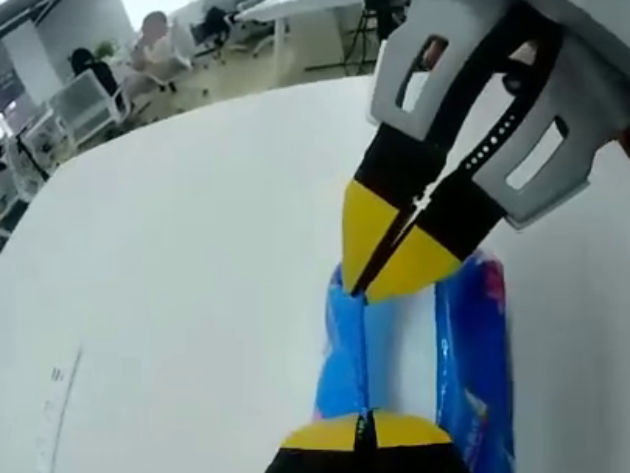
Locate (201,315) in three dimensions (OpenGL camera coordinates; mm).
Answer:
(-91, -59, -244)

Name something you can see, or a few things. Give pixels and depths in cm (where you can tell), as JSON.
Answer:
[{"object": "table", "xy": [187, 297], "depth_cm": 26.0}, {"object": "long white power strip", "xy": [52, 437]}, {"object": "pack", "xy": [476, 360]}]

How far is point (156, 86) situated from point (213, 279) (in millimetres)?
3173

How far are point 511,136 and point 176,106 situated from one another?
3296mm

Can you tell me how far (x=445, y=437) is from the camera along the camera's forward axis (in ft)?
0.238

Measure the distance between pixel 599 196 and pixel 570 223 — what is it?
0.057 m

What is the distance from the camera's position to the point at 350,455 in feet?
0.228

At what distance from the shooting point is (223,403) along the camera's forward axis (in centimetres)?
19.3

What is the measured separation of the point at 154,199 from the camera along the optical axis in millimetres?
379

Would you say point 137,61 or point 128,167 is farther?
point 137,61

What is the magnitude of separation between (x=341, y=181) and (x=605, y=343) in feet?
0.835

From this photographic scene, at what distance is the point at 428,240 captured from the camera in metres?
0.102

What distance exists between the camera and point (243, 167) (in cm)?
36.1

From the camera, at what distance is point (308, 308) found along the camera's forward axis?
0.223 meters

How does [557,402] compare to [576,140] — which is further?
[557,402]

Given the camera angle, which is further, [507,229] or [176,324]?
[176,324]

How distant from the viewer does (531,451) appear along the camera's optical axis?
0.122 metres

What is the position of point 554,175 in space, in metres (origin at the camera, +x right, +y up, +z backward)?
(0.068, 0.020, -0.076)
